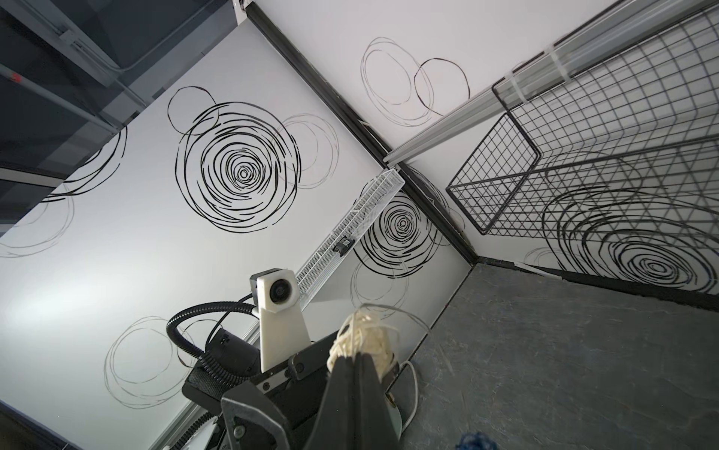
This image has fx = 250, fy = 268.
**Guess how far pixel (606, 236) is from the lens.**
0.458 m

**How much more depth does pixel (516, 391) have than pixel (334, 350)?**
0.368 m

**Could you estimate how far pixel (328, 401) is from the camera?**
0.070 m

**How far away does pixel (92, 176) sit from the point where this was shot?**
0.596 m

